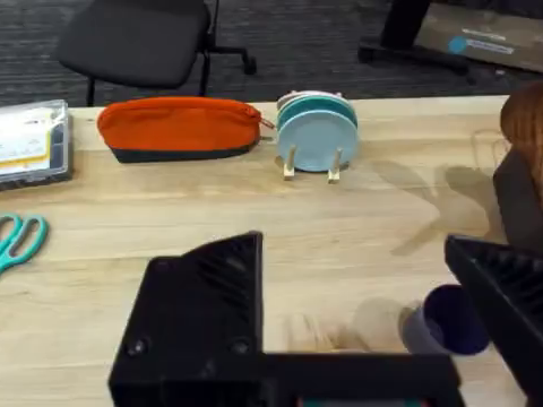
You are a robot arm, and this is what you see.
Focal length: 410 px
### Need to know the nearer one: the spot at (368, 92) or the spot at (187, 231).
spot at (187, 231)

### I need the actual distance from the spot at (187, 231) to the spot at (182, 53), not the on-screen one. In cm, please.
85.5

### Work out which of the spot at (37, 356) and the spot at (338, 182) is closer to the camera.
spot at (37, 356)

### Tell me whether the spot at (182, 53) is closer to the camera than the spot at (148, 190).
No.

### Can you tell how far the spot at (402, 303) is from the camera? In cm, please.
55.3

